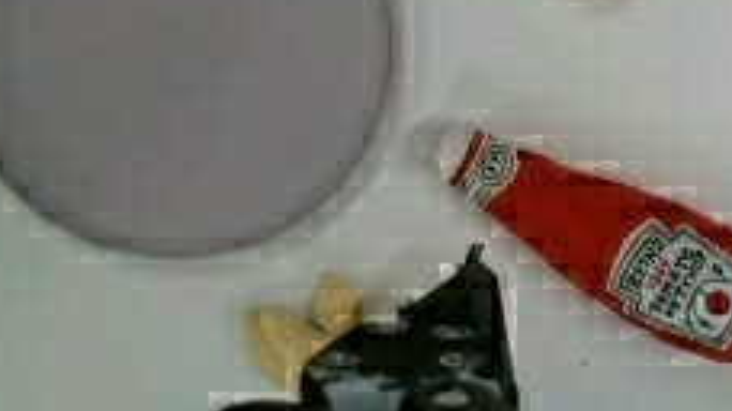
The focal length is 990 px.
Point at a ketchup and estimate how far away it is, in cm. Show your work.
Position in the image: (659, 261)
Edge pixels: (582, 288), (628, 188)
Apparent size = √((628 − 582)² + (288 − 188)²) = 110 px
Real size ≈ 5.8 cm
Distance = focal length × real size ÷ apparent size = 990 × 5.8 ÷ 110 = 52.2 cm
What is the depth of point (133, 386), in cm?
54.8
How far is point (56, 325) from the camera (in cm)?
54.7
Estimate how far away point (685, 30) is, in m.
0.554
